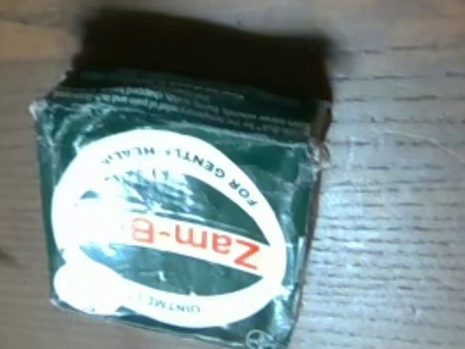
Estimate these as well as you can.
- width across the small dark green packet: 6.0 cm.
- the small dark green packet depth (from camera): 11.8 cm.
